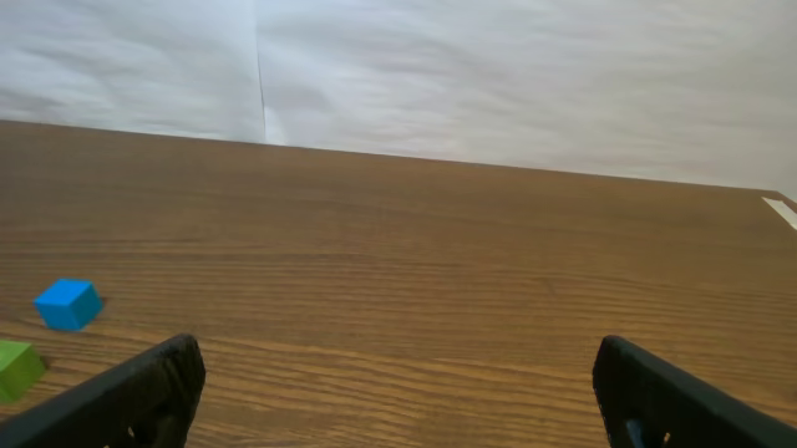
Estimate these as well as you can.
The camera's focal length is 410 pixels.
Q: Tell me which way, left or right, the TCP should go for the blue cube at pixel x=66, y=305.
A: left
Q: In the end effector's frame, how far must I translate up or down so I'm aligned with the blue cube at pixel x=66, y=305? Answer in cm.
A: down by 11.6 cm
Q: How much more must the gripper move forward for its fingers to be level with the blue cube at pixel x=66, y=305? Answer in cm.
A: 15.6 cm
